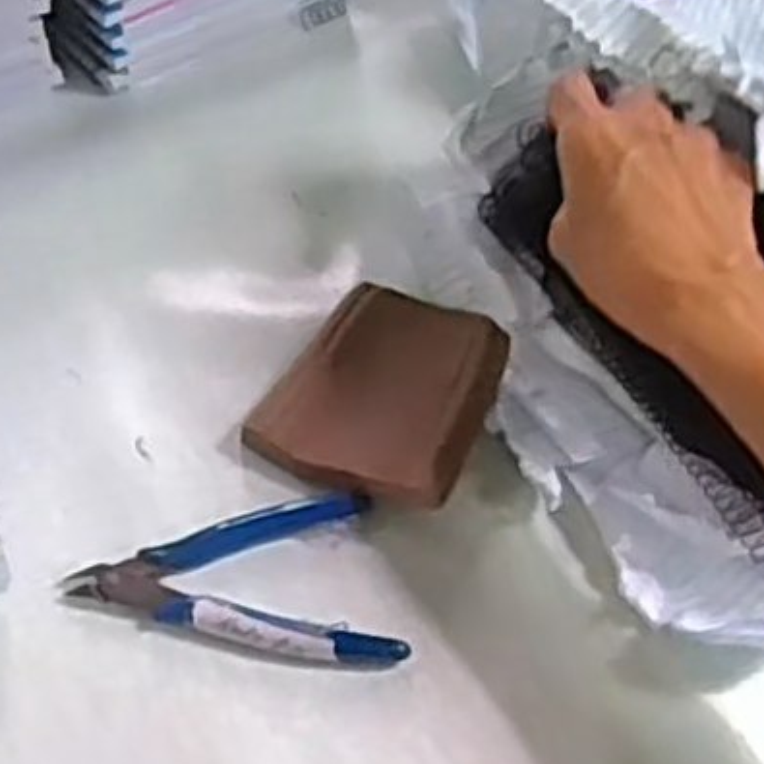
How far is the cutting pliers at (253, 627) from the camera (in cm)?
47.8
